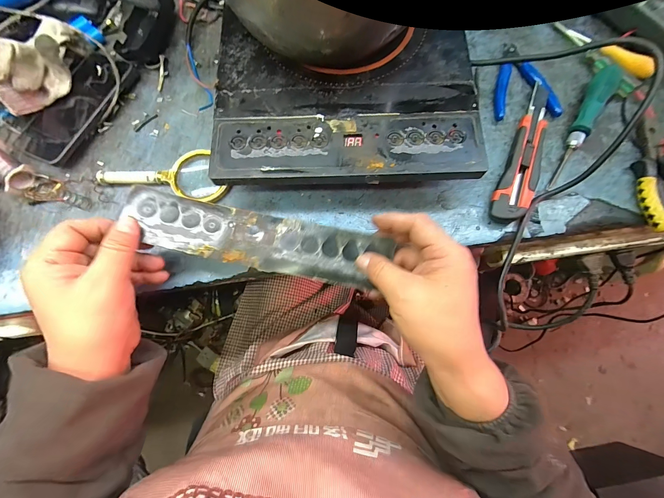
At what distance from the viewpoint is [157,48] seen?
39.1 cm

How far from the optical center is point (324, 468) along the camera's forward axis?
0.230 meters

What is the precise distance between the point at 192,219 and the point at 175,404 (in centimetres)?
100.0

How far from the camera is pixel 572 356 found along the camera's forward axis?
41.36 inches

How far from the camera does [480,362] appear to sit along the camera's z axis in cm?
24.1

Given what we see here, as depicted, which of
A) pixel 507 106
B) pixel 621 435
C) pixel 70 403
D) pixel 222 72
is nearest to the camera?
pixel 70 403

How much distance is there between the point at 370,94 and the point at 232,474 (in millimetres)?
363

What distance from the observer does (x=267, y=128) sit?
1.019 ft

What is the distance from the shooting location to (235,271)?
0.329 m

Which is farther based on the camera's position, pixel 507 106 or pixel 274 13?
pixel 507 106

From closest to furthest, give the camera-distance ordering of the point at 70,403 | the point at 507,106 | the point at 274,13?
the point at 70,403, the point at 274,13, the point at 507,106

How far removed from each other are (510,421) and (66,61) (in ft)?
2.078

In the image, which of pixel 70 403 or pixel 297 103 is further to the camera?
pixel 297 103

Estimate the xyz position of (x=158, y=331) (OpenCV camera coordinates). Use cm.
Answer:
(-63.0, 30.0, 107.7)

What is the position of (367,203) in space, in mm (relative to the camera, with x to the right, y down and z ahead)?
(42, -53, 350)

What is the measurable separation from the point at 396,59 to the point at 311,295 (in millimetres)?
418

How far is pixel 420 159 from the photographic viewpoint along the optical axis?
0.298 m

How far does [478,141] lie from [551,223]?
138 mm

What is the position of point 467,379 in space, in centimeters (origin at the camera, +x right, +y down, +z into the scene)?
(10.7, 10.3, 23.5)

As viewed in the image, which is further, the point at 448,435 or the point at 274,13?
the point at 274,13

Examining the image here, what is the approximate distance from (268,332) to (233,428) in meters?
0.225

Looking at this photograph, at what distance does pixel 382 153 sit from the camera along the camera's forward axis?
300 millimetres

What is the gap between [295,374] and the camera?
35.1 cm
